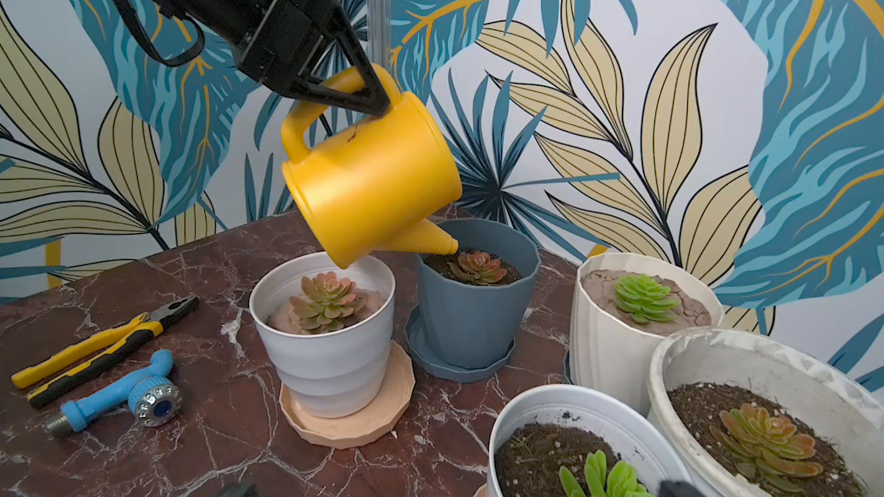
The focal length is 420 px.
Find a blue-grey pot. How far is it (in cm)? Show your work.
Pixel: (472, 315)
Opposite edges: (418, 273), (524, 311)
Apparent span = sqrt((524 - 418)**2 + (311 - 273)**2) = 113 px
Physical span ~ 11.6 cm
Depth = focal length * physical span / apparent span = 420 * 11.6 / 113 = 43.1 cm
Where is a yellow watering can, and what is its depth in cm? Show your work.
Pixel: (368, 186)
Opposite edges: (301, 213), (446, 143)
Apparent span = sqrt((446 - 301)**2 + (213 - 143)**2) = 161 px
Physical span ~ 11.7 cm
Depth = focal length * physical span / apparent span = 420 * 11.7 / 161 = 30.5 cm
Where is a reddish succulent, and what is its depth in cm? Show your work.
Pixel: (476, 268)
Opposite edges: (449, 265), (505, 270)
Apparent span = sqrt((505 - 449)**2 + (270 - 265)**2) = 56 px
Physical span ~ 6.2 cm
Depth = focal length * physical span / apparent span = 420 * 6.2 / 56 = 46.5 cm
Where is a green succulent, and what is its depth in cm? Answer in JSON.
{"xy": [646, 297], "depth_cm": 40.9}
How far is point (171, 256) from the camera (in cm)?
62.1
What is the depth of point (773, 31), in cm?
46.4
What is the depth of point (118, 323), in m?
0.50
